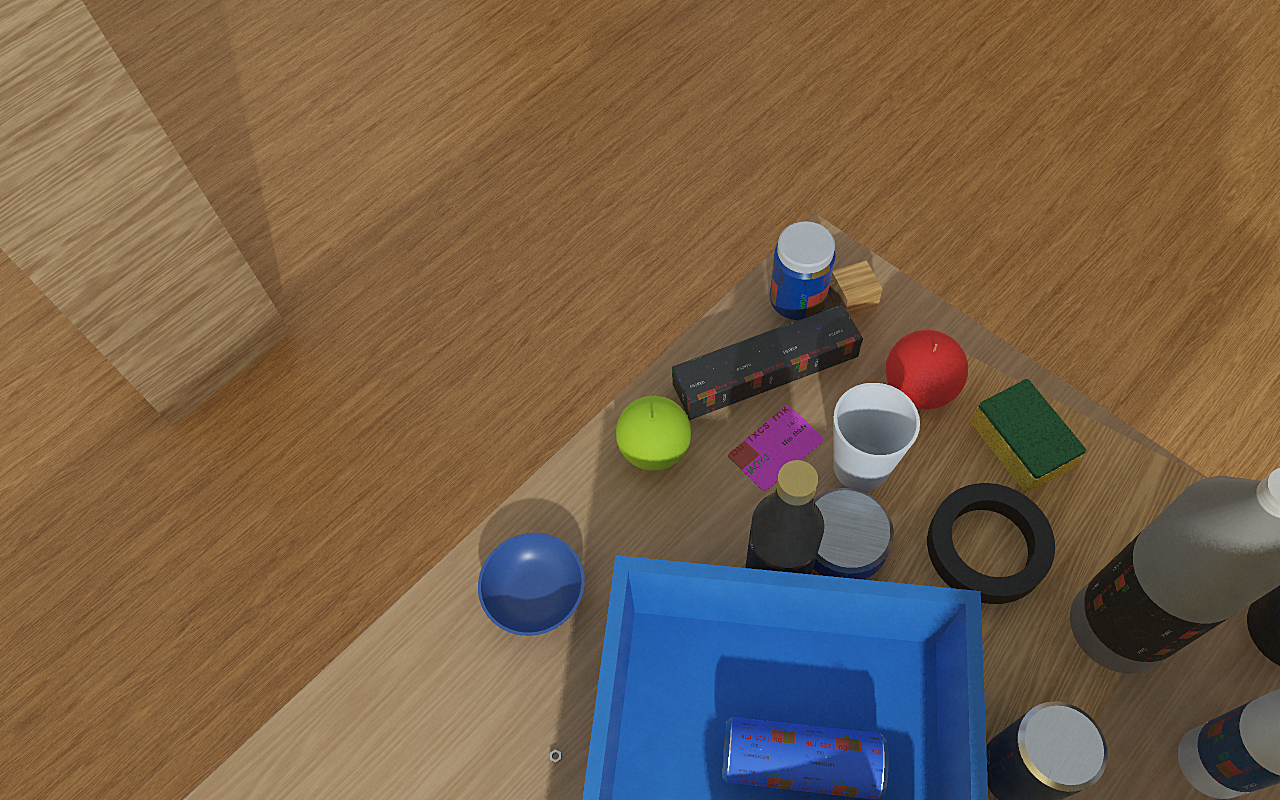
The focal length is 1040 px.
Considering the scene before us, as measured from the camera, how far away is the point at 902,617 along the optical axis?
894 mm

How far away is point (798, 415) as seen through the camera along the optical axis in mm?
1068

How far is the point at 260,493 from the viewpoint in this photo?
1898 mm

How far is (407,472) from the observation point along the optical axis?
1905 mm

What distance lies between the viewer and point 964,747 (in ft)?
2.656

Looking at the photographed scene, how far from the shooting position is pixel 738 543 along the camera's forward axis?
1.006 metres

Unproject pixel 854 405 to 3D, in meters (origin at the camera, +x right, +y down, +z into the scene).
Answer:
(0.203, 0.005, 0.987)

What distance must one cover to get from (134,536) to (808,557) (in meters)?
1.453

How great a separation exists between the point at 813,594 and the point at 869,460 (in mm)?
143

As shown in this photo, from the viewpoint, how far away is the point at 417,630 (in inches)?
38.52

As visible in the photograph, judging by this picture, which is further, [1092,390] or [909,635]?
[1092,390]

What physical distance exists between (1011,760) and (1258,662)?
0.957 ft

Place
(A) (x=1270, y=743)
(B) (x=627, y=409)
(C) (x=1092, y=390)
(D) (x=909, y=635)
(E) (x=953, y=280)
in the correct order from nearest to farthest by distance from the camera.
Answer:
(A) (x=1270, y=743) → (D) (x=909, y=635) → (B) (x=627, y=409) → (C) (x=1092, y=390) → (E) (x=953, y=280)

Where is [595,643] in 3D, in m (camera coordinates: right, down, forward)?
(-0.041, 0.225, 0.965)

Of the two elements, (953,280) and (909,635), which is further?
(953,280)

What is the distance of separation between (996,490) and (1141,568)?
200 millimetres

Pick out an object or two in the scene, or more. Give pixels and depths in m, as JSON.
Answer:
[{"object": "block", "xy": [855, 289], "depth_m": 1.092}, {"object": "sponge", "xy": [1027, 435], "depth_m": 1.002}]

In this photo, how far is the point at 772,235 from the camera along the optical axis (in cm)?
212.5
